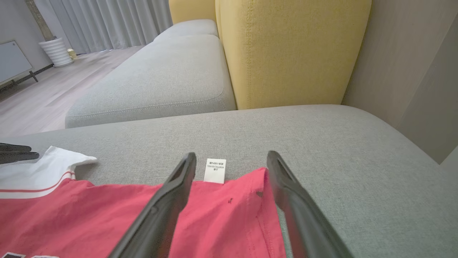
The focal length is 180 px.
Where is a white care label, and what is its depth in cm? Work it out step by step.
Pixel: (215, 167)
Opposite edges: (213, 182), (216, 159)
Span in pixels = sqrt((216 - 213)^2 + (182 - 159)^2) = 23 px
True span: about 3.0 cm
Distance from the camera = focal length * true span / span in pixels = 180 * 3.0 / 23 = 23.5 cm
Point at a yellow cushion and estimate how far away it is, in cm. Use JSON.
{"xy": [291, 39], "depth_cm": 39.1}
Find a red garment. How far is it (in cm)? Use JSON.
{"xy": [70, 223], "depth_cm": 19.2}
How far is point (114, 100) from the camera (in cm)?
54.8
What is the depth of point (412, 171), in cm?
23.4
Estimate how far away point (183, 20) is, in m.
2.365
